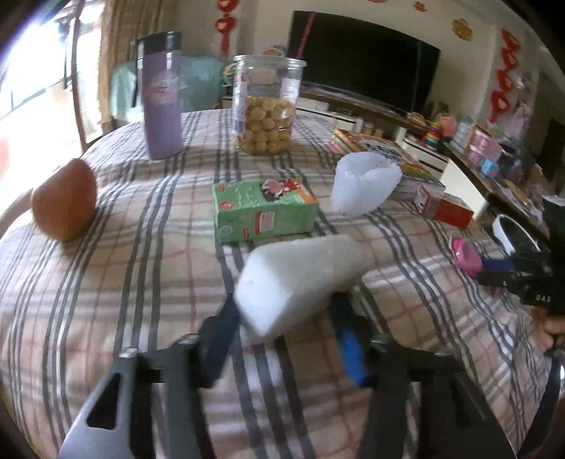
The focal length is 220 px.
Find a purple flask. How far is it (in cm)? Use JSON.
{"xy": [152, 83], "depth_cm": 18.9}
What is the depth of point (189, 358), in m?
0.063
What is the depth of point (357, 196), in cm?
20.1
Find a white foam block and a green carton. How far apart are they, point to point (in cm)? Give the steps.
White foam block: at (285, 281), depth ~ 8.4 cm
Green carton: at (250, 209), depth ~ 16.2 cm
Gap in the image plane ~ 4.8 cm
Depth gap = 16.2 - 8.4 = 7.8 cm
Straight-line distance = sqrt(gap in the image plane**2 + depth gap**2) = sqrt(4.8**2 + 7.8**2) = 9.2 cm
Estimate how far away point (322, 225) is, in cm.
20.2
